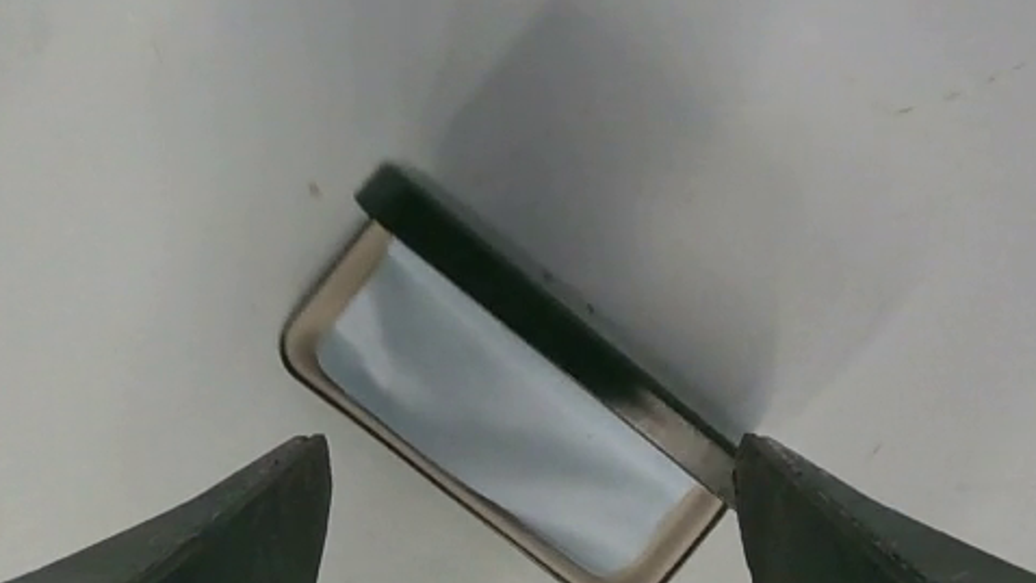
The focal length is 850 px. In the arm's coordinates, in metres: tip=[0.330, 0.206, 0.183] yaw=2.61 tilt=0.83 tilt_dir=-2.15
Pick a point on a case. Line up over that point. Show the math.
Case: pixel (514, 391)
Spot straight below the gripper: (513, 374)
Offset right in the image ~ 0.001 m
Offset up in the image ~ -0.005 m
Image right, in the arm's axes = (cos(yaw), sin(yaw)) = (cos(2.61), sin(2.61)) = (-0.862, 0.507)
Image up, in the arm's axes = (-sin(yaw), cos(yaw)) = (-0.507, -0.862)
Move = offset right * image right + offset up * image up = 0.001 * (-0.862, 0.507) + (-0.005) * (-0.507, -0.862) = (0.002, 0.005) m
Target = tip + move = (0.330, 0.206) + (0.002, 0.005) = (0.332, 0.211) m
Length of the move = sqrt(0.002**2 + 0.005**2) = 0.005 m
Lined up to begin with (within 0.02 m)? 0.005 < 0.02, so yes
